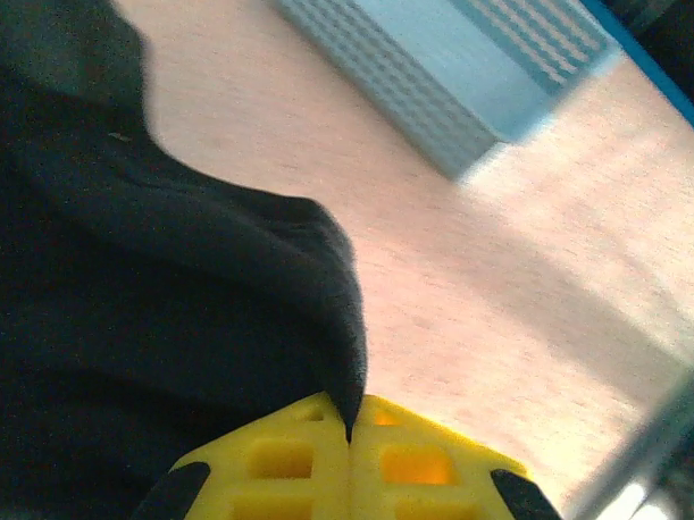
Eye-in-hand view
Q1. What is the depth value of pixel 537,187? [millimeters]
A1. 444 millimeters.

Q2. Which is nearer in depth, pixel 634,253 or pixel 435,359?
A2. It looks like pixel 435,359 is nearer.

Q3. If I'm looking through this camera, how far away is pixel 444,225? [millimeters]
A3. Estimated at 398 millimeters.

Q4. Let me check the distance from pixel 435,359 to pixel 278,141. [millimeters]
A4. Straight line: 227 millimeters.

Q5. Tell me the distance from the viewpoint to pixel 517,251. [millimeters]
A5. Around 408 millimeters.

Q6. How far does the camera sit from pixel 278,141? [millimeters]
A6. The camera is 387 millimeters from pixel 278,141.

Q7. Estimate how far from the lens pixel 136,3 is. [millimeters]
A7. I'd say 403 millimeters.

